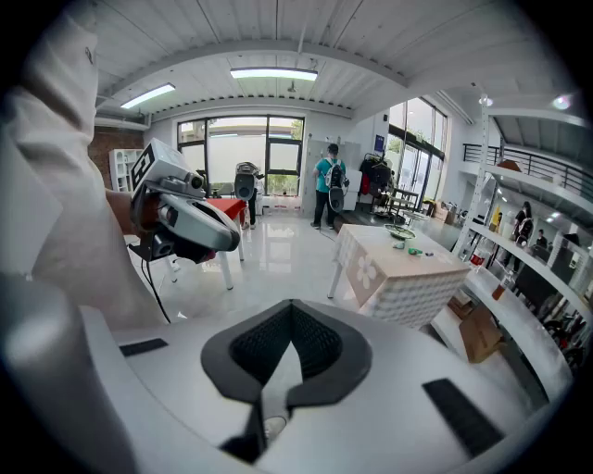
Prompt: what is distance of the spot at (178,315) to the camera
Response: About 86.2 cm from the camera.

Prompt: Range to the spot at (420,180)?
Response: Somewhere near 393.2 cm.

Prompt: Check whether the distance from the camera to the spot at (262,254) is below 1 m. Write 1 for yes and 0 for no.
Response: 0

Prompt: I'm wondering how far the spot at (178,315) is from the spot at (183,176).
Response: About 130.8 cm apart.

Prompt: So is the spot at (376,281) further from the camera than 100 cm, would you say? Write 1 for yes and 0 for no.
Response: 0

